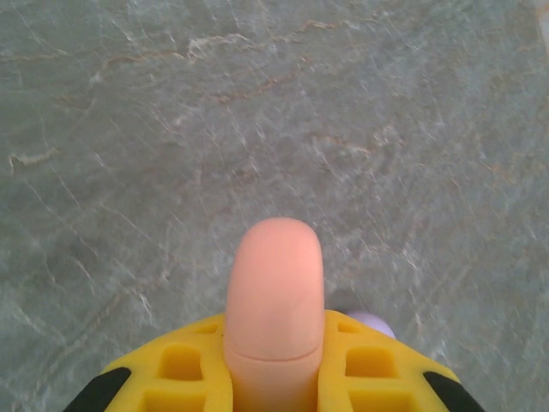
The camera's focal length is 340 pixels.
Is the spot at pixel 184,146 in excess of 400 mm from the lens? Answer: no
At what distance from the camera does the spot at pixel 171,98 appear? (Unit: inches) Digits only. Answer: 6.4
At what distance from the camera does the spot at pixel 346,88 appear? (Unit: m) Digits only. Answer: 0.224
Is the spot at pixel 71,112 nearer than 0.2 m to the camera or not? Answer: yes
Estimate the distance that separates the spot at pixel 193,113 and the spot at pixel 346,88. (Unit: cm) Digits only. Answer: 11.0
